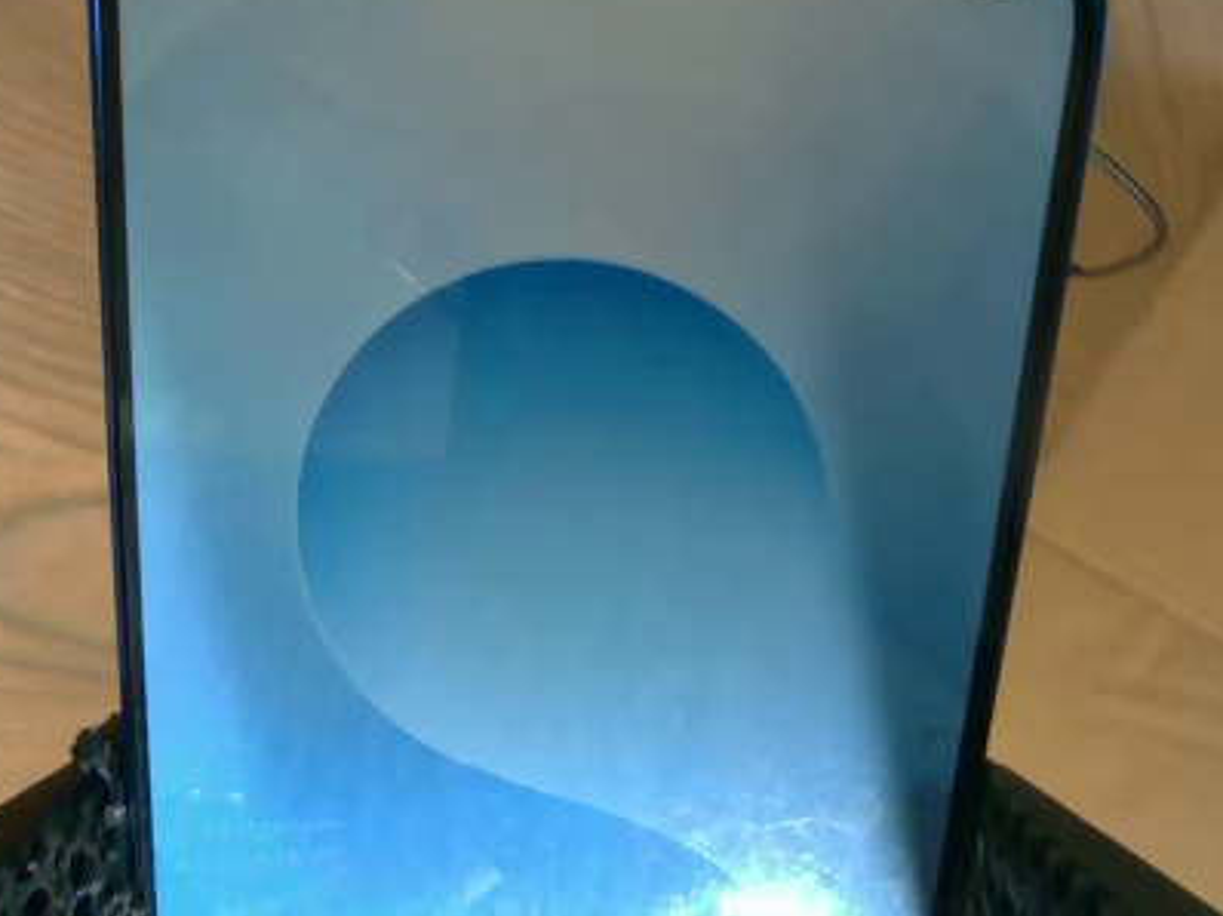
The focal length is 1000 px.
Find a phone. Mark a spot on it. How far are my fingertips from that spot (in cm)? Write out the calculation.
Where the fingertips would meet: pixel (542, 814), depth ≈ 9.5 cm
Phone: pixel (588, 185), depth ≈ 7.1 cm
Ahead = object depth − fingertip depth = 7.1 − 9.5 = -2.4 cm
Right of the fingertips ≈ 0.4 cm
Down from the fingertips ≈ -5.3 cm
Straight-line distance = √(ahead² + right² + down²) = √((-2.4)² + 0.4² + (-5.3)²) = 5.8 cm
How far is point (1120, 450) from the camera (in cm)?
83.3
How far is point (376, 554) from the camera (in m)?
0.079
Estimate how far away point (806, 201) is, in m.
0.073
